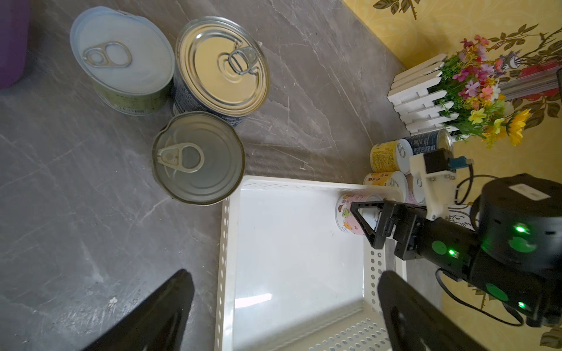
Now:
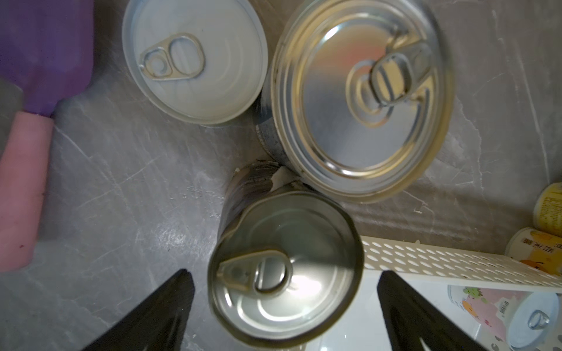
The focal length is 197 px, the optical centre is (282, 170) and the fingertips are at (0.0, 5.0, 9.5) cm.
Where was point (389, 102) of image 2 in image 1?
[240, 72]
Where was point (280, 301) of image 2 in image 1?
[200, 174]
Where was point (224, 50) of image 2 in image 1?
[144, 53]
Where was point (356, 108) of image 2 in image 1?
[225, 74]
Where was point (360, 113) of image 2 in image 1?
[228, 76]
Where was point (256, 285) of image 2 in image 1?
[183, 164]
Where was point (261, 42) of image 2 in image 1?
[167, 46]
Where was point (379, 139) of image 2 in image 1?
[240, 89]
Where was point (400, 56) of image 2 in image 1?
[240, 52]
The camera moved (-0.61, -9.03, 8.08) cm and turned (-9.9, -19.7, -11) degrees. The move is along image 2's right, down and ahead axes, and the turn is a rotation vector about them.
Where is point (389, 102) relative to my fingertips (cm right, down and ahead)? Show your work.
Match in image 1: (240, 72)
Lens distortion: small, but non-square pixels can throw off triangulation
Depth by eye ≈ 8.9 cm
Right of the camera ≈ 4.8 cm
Down from the camera ≈ -2.9 cm
Offset = (right, down, depth) - fingertips = (4.8, -2.9, 8.9) - (0.0, 5.0, 9.5) = (4.8, -7.9, -0.6) cm
If I closed now, would that point be between the fingertips? no
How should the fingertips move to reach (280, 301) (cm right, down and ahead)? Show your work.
Match in image 1: (200, 174)
Lens distortion: small
Corrected for the turn = (200, 174) rotated by (9.9, 19.7, 11) degrees = (275, 132)
Parallax in y = 132 - 301 = -169 px
Pixels from centre = 132 - 170 = -38 px
Depth = (focal length · move down - pixels from centre · move ahead) / parallax = (197 · (-9.03) - (-38) · 8.08) / (-169) = (-1778.91 - (-307.04)) / (-169) = -1471.87 / (-169) = 8.7 cm
Right of the camera ≈ -0.1 cm
Down from the camera ≈ 5.4 cm
Offset = (right, down, depth) - fingertips = (-0.1, 5.4, 8.7) - (0.0, 5.0, 9.5) = (-0.1, 0.4, -0.8) cm
If I closed now, would that point be between the fingertips? yes
